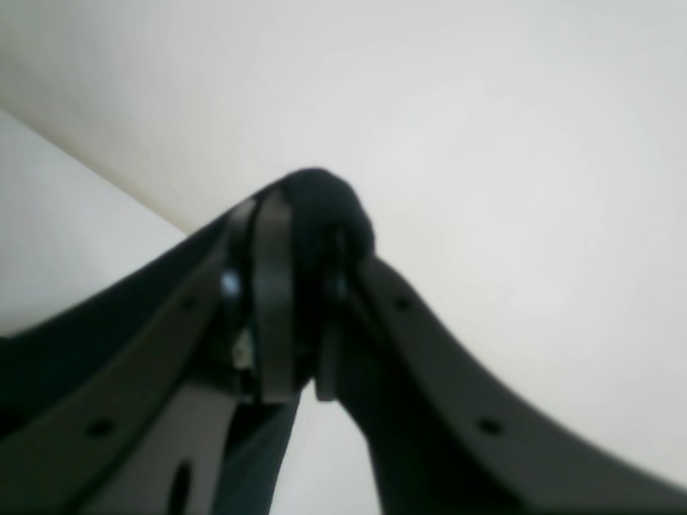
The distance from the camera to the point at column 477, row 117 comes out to 0.541 metres.
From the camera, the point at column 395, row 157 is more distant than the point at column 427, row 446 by 0.530 metres.
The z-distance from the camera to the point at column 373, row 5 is 0.523 metres.
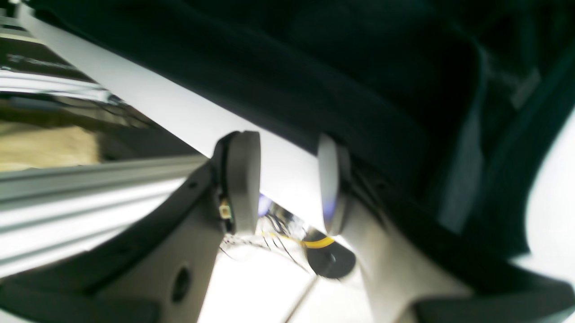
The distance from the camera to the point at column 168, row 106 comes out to 0.244 metres.
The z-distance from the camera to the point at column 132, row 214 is 0.248 metres.
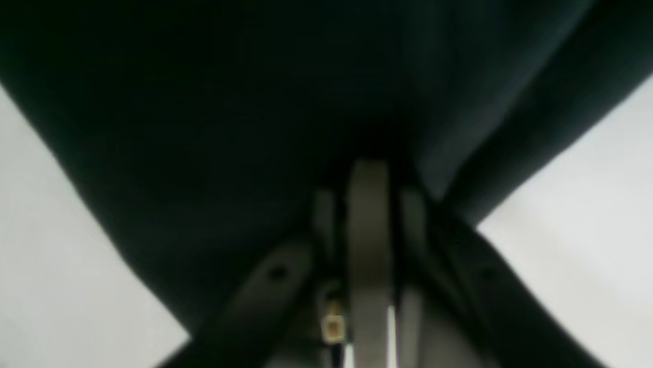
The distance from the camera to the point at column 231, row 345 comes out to 0.069 metres.
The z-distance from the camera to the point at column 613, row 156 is 0.151 metres.
